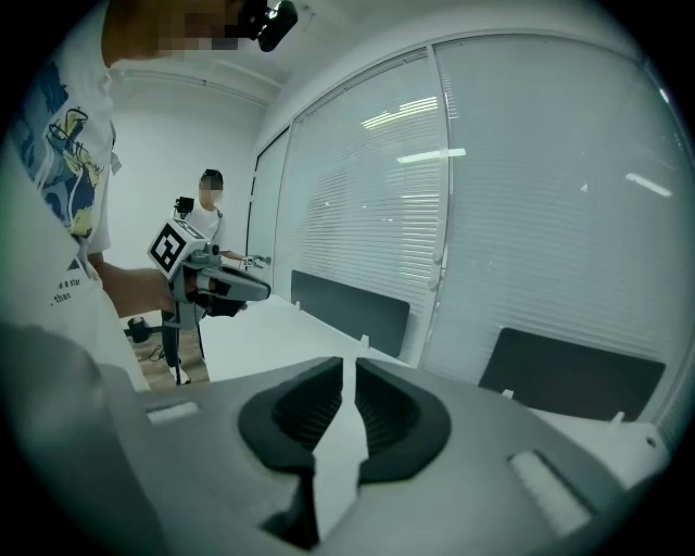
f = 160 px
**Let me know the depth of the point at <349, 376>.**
0.510 meters

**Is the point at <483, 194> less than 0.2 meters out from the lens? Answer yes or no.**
No

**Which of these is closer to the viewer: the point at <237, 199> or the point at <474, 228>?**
The point at <474, 228>

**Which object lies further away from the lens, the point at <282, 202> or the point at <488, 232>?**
The point at <282, 202>

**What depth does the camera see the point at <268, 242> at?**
1.415 meters

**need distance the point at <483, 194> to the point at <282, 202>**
1.305 meters

